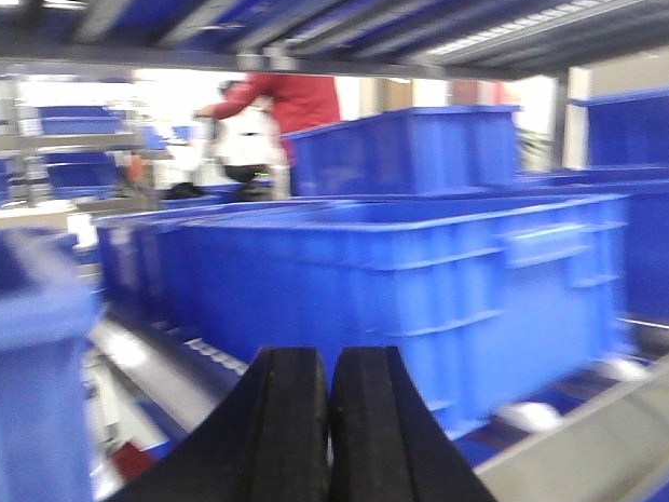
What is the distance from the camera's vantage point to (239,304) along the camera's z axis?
590mm

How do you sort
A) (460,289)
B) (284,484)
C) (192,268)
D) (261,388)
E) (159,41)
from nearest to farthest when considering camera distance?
(284,484)
(261,388)
(460,289)
(192,268)
(159,41)

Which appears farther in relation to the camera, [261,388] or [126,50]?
[126,50]

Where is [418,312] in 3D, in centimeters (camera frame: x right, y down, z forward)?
(6.1, 4.5, 39.2)

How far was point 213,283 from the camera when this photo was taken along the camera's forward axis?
2.111 feet

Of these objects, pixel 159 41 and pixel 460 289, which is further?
pixel 159 41

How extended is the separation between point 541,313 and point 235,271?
0.310 meters

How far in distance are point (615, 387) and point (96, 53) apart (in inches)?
37.77

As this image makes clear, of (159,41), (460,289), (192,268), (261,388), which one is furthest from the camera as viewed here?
(159,41)

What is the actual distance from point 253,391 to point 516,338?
40.0 cm

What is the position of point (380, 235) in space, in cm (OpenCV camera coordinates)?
(3.2, -1.1, 37.8)

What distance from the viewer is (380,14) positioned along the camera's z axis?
0.962 meters

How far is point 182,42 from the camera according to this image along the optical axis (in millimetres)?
1003

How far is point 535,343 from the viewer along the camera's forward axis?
0.475 m

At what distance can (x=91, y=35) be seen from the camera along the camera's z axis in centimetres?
90.3

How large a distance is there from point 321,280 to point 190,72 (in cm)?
72.7

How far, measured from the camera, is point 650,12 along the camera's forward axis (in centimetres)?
107.9

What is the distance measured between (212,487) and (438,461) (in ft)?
0.106

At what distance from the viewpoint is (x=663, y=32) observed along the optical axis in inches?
47.92

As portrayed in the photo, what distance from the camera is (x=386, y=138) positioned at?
101.4 centimetres

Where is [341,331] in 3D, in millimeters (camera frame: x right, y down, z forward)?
(6, 65, 434)

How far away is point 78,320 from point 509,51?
129.1cm
